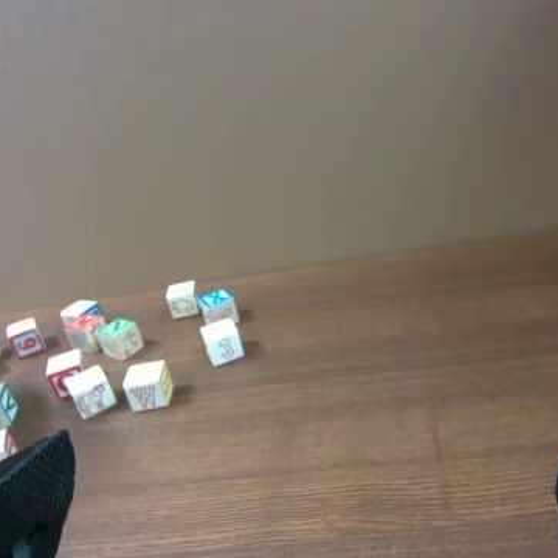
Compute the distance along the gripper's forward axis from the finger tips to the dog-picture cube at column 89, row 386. 269 mm
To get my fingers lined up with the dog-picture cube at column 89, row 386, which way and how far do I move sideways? Left 191 mm
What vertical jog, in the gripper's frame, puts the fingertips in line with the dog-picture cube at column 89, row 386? Down 185 mm
